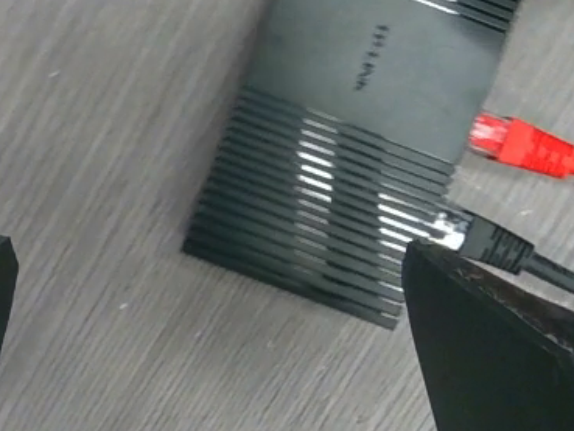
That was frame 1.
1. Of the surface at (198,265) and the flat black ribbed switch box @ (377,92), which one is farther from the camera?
the surface at (198,265)
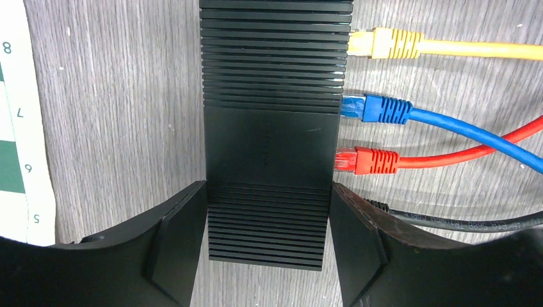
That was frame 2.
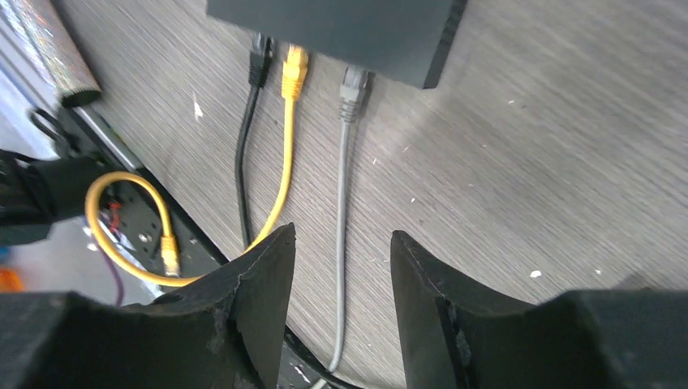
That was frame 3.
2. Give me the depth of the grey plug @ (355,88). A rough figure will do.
around 203 mm
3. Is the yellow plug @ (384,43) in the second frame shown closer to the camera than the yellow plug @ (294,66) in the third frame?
yes
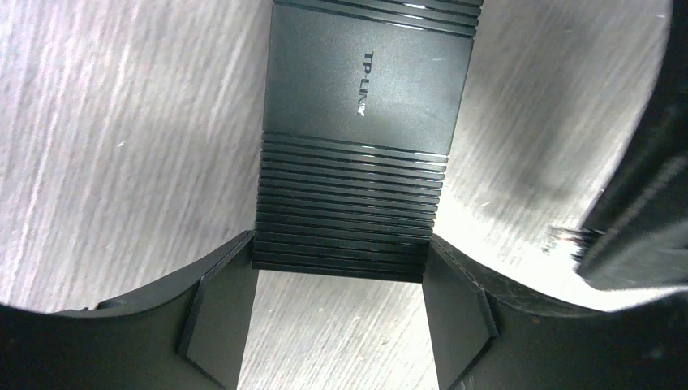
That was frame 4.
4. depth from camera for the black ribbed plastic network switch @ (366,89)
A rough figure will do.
around 115 mm
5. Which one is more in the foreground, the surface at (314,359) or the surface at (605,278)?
the surface at (605,278)
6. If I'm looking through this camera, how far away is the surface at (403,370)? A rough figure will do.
around 185 mm
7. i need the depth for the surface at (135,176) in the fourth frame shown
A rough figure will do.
around 139 mm
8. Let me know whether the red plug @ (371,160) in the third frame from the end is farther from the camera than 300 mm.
no
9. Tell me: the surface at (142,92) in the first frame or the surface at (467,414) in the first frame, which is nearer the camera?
the surface at (467,414) in the first frame
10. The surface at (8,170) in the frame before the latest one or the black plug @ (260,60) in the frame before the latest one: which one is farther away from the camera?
the surface at (8,170) in the frame before the latest one
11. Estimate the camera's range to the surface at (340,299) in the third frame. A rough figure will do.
around 267 mm
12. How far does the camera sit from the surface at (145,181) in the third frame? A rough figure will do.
around 344 mm
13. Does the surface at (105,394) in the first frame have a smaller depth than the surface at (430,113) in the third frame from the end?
no
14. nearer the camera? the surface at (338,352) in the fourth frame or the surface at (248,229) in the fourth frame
the surface at (248,229) in the fourth frame
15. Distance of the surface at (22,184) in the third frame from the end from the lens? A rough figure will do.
around 184 mm
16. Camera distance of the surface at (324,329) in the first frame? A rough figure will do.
around 222 mm
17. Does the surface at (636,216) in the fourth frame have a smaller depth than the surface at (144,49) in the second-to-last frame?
yes
